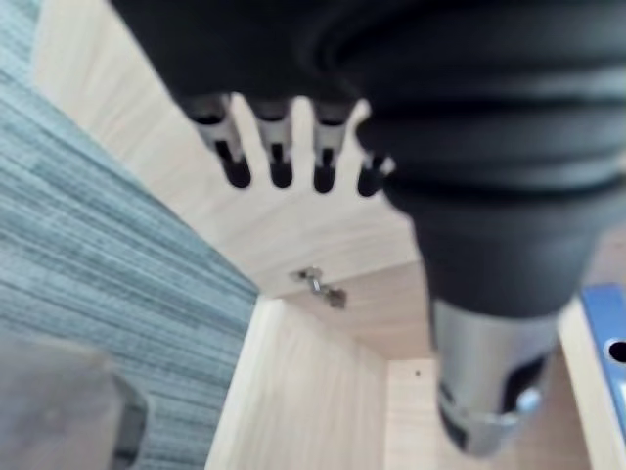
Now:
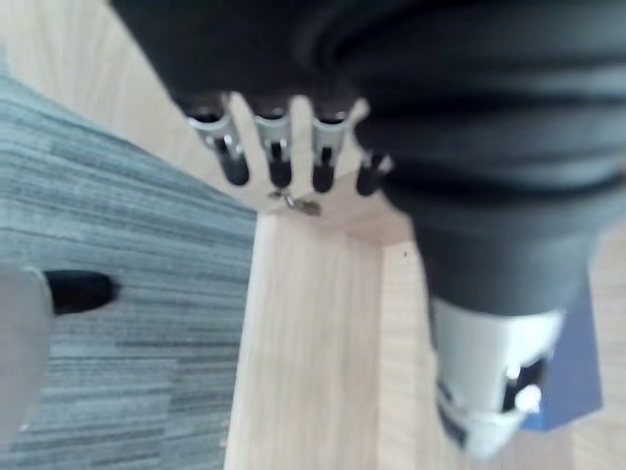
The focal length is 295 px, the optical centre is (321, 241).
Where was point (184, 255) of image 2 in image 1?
[157, 334]
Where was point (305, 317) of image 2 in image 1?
[299, 449]
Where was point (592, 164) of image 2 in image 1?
on the gripper
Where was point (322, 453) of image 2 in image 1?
out of view
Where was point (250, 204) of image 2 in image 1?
[258, 282]
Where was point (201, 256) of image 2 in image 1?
[178, 339]
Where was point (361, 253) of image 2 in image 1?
[366, 363]
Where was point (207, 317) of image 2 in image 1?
[163, 435]
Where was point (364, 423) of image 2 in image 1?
out of view
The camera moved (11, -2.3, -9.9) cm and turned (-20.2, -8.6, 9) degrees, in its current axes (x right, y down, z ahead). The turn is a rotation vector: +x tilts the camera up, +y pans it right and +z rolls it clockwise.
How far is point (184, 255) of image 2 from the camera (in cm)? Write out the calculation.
Same point in image 1: (157, 334)
Lens distortion: small
Corrected for the turn = (157, 334) rotated by (20.2, 8.6, -9) degrees = (225, 243)
Shift in x = 225 − 184 = 41 px
Pixels from centre = 225 − 321 = -96 px
Depth = (focal length × move right − pixels from centre × move ahead) / shift = (295 × 11 − (-96) × (-9.9)) / 41 = (3245 − 950.4) / 41 = 2294.6 / 41 = 56.0 cm
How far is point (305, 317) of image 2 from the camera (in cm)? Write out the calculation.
Same point in image 1: (299, 449)
Lens distortion: small
Corrected for the turn = (299, 449) rotated by (20.2, 8.6, -9) degrees = (364, 319)
Shift in x = 364 − 305 = 59 px
Pixels from centre = 364 − 321 = 43 px
Depth = (focal length × move right − pixels from centre × move ahead) / shift = (295 × 11 − 43 × (-9.9)) / 59 = (3245 − (-425.7)) / 59 = 3670.7 / 59 = 62.2 cm
